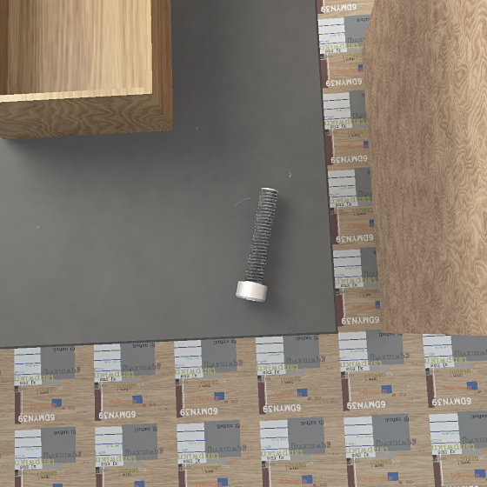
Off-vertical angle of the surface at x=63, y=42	90°
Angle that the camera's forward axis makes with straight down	8°
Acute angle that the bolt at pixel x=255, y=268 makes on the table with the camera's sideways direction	80°
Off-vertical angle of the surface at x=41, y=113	0°
